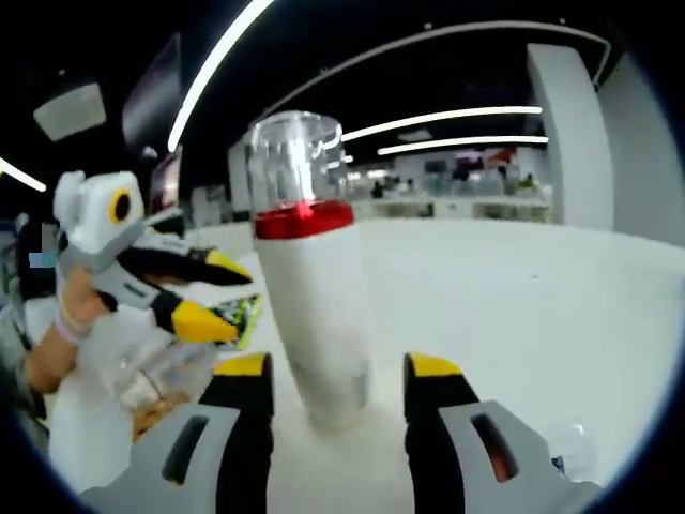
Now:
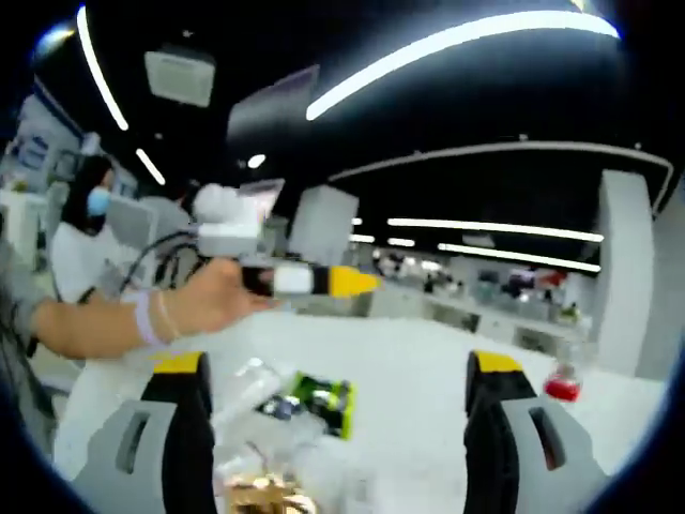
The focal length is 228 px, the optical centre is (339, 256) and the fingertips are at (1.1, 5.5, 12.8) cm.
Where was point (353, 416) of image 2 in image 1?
[259, 319]
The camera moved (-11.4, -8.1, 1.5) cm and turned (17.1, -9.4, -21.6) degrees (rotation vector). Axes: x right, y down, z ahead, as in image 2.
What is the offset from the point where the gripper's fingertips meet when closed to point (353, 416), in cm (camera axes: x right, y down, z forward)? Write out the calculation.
In image 1: (259, 319)
Lens distortion: too large to triangulate
Depth ≈ 23.7 cm
Right of the camera ≈ 1.9 cm
Down from the camera ≈ 20.3 cm
From the fingertips = (right, down, depth) - fingertips = (1.9, 20.3, 23.7) - (1.1, 5.5, 12.8) = (0.8, 14.8, 10.9) cm
Between the fingers? no
